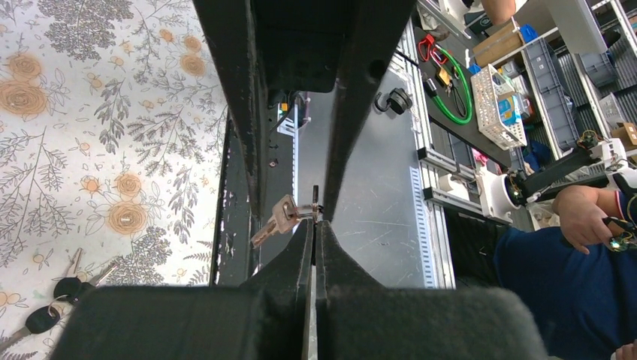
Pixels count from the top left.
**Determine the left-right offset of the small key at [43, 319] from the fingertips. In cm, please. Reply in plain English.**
Roughly 26.5 centimetres to the left.

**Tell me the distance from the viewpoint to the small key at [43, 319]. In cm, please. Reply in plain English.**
30.9 centimetres from the camera.

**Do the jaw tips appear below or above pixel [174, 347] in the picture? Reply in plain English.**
In the picture, the jaw tips are above pixel [174, 347].

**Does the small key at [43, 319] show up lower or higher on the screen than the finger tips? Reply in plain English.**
In the image, the small key at [43, 319] appears lower than the finger tips.

